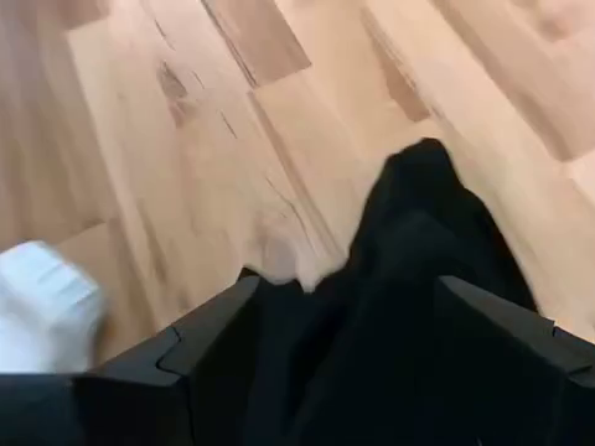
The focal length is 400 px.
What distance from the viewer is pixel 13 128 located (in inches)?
9.88

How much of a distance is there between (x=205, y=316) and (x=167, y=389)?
0.026m

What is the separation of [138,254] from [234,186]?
6.2 cm

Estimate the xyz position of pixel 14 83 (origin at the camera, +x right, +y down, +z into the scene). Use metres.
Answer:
(-0.180, -0.089, 0.264)

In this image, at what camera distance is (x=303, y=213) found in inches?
8.46

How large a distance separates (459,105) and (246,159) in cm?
12.8

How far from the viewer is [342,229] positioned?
210 millimetres

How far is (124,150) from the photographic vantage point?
0.782ft

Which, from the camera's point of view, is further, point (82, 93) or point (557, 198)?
point (82, 93)

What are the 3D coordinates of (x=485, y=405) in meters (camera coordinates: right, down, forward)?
(0.039, 0.038, 0.080)

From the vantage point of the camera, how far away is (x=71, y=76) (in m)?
0.262

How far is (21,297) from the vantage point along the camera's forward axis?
6.84 inches

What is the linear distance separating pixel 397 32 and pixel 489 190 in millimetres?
120

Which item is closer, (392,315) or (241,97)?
(392,315)

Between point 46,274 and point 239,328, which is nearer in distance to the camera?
point 239,328

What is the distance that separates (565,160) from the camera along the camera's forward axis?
21.4 centimetres

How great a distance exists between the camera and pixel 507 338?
7.1 cm
